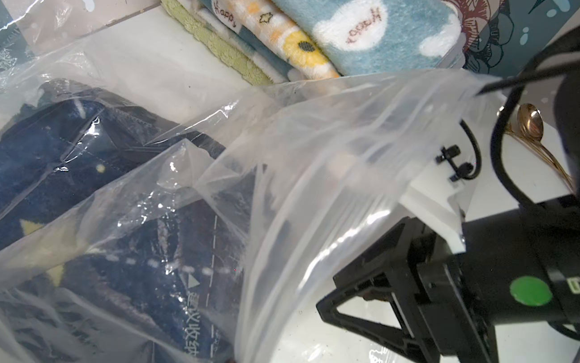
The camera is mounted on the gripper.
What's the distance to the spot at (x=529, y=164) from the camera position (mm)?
474 millimeters.
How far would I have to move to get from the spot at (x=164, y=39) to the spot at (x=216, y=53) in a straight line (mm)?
Around 92 millimeters.
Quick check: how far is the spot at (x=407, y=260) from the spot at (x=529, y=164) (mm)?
About 390 millimeters apart.
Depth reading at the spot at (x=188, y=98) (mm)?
It's about 406 millimeters away.
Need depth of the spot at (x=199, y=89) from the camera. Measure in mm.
Estimated at 419 millimeters.
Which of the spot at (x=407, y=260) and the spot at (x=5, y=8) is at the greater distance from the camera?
The spot at (x=5, y=8) is farther.
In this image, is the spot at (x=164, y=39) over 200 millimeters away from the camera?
Yes.
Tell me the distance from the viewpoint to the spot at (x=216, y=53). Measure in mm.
450 millimeters, roughly.
